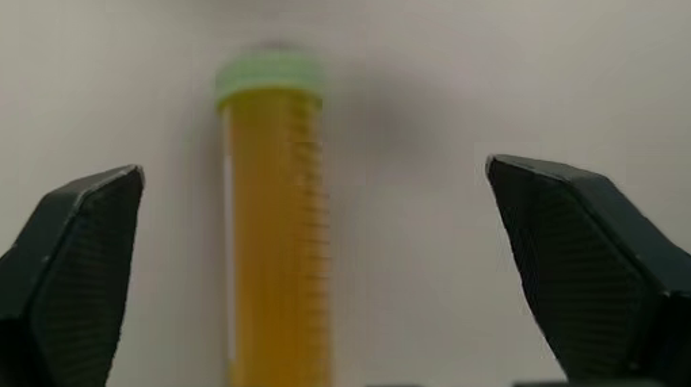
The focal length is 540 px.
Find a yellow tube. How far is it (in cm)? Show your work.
Pixel: (268, 89)
Edge pixels: (225, 227), (326, 223)
Size in pixels = √((326 − 225)² + (227 − 223)²) = 101 px
Physical size ≈ 2.7 cm
Depth = focal length × physical size / size in pixels = 540 × 2.7 / 101 = 14.4 cm
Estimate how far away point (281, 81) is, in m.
0.146
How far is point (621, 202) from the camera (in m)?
0.072
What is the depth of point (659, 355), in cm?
6.2
